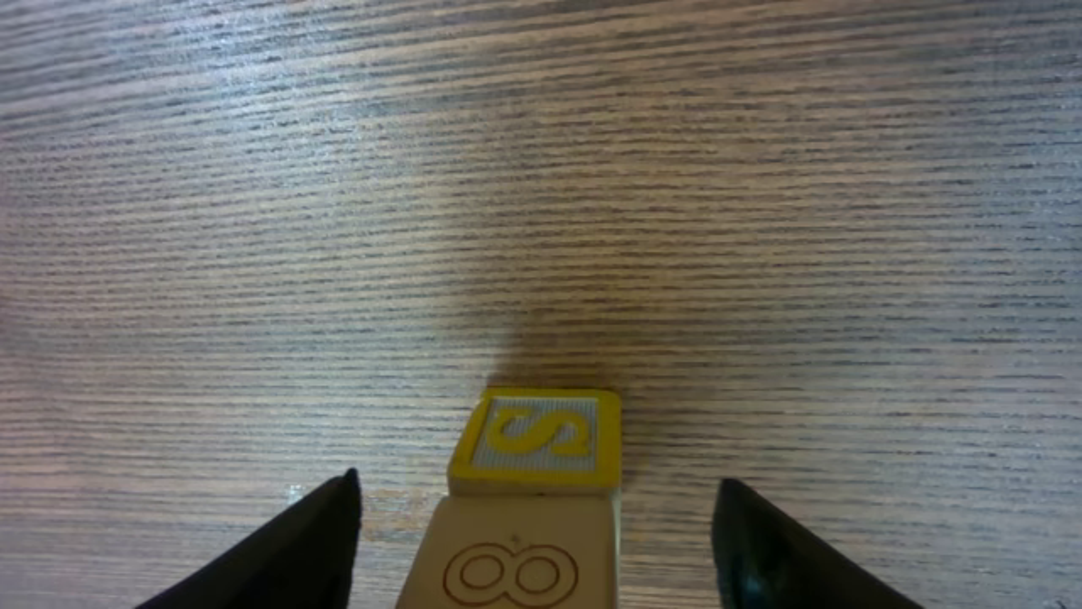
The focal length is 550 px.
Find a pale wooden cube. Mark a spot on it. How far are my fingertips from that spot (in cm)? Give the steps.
Where the fingertips would meet: at (534, 504), depth ≈ 9.5 cm
Pale wooden cube: at (516, 552), depth ≈ 8.0 cm
Forward = object depth - fingertip depth = 8.0 - 9.5 = -1.5 cm
Right of the fingertips ≈ -0.3 cm
Down from the fingertips ≈ 0.2 cm
Distance = √(forward² + right² + down²) = √((-1.5)² + (-0.3)² + 0.2²) = 1.5 cm
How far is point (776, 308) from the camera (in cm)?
10.6
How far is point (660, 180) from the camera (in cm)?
10.0
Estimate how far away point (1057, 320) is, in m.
0.100
